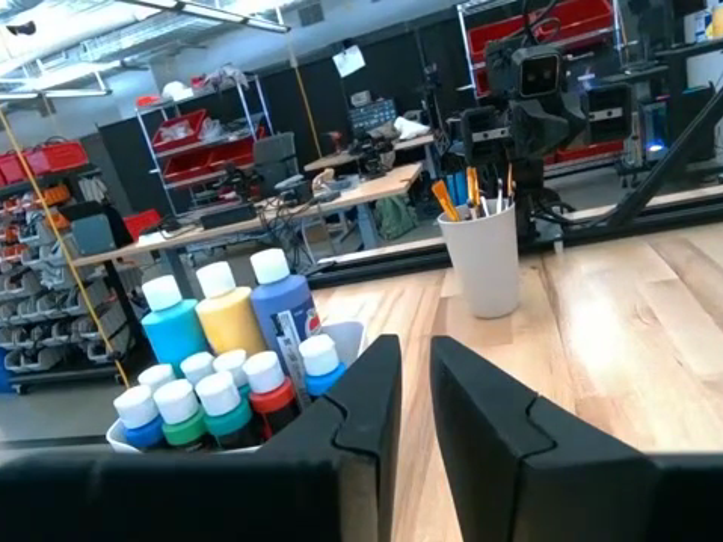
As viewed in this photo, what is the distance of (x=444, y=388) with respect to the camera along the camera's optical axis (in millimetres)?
89

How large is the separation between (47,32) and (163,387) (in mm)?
5624

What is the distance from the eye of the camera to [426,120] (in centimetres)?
443.6

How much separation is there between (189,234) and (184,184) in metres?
2.91

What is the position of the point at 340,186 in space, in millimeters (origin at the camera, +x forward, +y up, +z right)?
(2405, 413, -103)

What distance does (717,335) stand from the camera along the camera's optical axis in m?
0.41

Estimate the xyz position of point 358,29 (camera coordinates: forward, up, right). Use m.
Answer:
(4.617, 2.279, -0.027)

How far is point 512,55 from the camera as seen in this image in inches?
22.11

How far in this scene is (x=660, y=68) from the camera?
137.49 inches

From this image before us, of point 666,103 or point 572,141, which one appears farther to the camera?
point 666,103

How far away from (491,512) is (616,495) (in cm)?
3.4

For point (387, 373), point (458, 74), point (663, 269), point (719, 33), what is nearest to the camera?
point (387, 373)

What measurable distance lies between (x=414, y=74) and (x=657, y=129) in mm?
2125

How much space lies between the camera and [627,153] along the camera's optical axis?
12.297 feet

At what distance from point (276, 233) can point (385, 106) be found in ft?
9.31

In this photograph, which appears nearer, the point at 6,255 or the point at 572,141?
the point at 572,141

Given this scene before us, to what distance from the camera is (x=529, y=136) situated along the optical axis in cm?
53.0

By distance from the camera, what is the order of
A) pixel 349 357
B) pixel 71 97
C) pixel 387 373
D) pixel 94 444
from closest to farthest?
1. pixel 387 373
2. pixel 349 357
3. pixel 94 444
4. pixel 71 97

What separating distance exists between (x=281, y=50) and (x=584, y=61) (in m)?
2.80

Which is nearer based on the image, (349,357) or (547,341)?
(349,357)

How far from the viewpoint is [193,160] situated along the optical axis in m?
5.04

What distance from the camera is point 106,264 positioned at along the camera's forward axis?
9.300ft

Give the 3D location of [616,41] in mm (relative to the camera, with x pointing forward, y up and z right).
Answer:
(3696, 1763, 1960)
